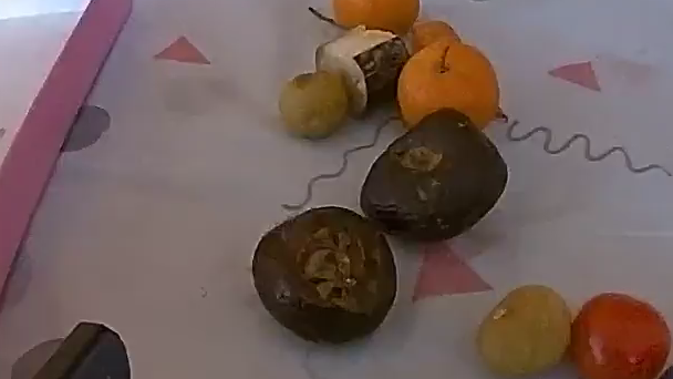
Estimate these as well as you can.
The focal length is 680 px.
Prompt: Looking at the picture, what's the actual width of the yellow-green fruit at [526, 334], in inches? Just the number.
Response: 1.1

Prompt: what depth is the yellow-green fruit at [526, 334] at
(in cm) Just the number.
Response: 17.9

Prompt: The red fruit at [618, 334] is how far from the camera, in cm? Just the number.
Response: 17.6

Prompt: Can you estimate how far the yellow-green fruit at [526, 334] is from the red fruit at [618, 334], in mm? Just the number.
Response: 26

